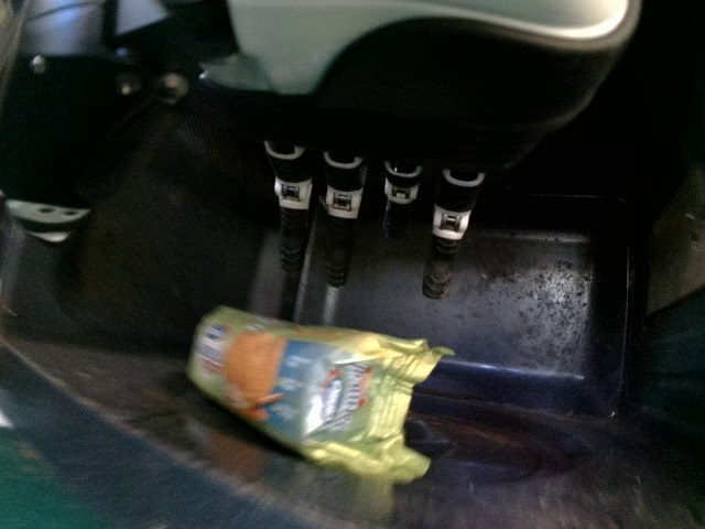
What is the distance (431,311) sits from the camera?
1.159ft

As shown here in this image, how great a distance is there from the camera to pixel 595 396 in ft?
0.922

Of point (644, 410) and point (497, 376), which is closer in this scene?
point (644, 410)

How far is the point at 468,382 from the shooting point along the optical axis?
0.327 m

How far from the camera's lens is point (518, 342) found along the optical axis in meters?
0.321

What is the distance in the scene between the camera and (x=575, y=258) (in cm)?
31.7

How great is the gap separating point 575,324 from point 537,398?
2.61 inches

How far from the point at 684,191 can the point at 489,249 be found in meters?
0.190

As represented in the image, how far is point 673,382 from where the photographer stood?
0.168 meters

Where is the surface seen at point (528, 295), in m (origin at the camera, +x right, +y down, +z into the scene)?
(0.119, 0.031, 0.326)

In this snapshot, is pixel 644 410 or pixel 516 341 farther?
pixel 516 341

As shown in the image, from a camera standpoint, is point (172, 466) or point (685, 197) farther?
point (685, 197)

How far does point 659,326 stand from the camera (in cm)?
19.9

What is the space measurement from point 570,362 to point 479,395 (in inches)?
3.06

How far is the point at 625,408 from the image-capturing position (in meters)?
0.247

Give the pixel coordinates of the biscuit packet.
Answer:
(299,386)

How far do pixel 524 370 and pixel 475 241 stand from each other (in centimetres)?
11.7

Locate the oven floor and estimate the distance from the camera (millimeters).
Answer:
(518, 386), 311 millimeters

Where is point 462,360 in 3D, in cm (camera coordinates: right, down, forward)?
(6.6, 8.6, 33.4)
